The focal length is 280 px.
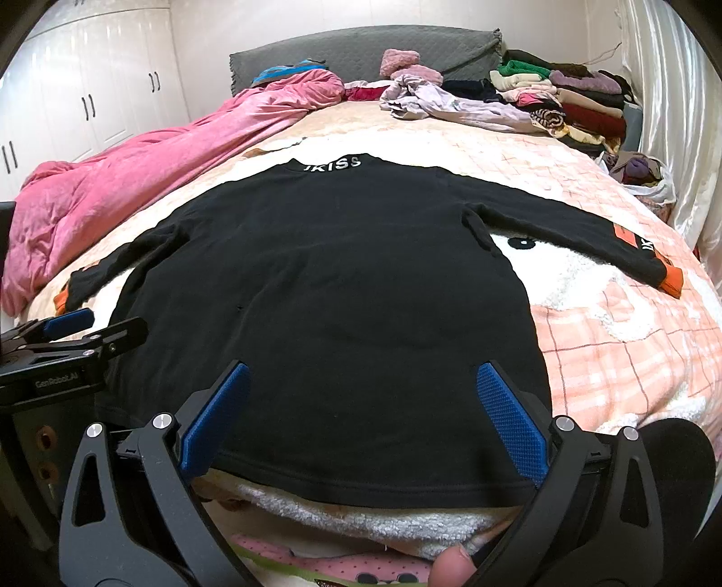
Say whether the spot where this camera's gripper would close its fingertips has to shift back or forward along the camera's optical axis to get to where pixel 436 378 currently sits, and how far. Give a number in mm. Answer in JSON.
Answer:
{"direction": "forward", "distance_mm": 34}

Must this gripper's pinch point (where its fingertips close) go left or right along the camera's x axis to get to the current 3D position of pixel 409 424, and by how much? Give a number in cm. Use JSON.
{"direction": "right", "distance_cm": 2.7}

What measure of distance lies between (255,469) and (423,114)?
106.1 centimetres

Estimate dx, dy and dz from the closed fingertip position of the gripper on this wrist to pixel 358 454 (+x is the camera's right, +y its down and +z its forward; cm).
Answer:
(-0.3, 5.7, 0.9)

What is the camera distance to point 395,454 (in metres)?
0.14

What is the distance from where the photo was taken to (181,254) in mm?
286

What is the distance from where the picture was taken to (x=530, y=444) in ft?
0.20

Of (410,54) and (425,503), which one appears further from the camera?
(410,54)

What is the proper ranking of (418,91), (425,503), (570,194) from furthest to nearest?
(418,91) → (570,194) → (425,503)

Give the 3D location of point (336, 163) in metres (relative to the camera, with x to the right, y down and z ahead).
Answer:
(-0.038, -0.200, 0.417)

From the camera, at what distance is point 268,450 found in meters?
0.14

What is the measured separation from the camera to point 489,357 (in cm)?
16.6

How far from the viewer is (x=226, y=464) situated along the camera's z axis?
136 mm

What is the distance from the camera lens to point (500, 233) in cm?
27.3

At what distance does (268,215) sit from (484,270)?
262 mm

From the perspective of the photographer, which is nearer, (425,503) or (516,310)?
(425,503)

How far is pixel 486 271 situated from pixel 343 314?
0.12 meters

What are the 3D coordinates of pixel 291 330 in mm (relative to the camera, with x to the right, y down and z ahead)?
(-51, 31, 201)

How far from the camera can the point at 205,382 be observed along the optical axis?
0.575 feet

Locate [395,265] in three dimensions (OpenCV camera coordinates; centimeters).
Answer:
(3.0, -1.9, 23.6)

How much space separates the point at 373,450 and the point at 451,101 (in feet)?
3.80

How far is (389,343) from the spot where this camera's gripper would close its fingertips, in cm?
5.8

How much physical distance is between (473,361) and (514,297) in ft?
0.21

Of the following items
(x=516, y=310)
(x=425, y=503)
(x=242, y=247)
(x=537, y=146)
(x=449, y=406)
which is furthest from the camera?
(x=537, y=146)

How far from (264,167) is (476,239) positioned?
485 millimetres

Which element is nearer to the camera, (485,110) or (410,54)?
(485,110)

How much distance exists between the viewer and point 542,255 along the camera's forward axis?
23.5 centimetres
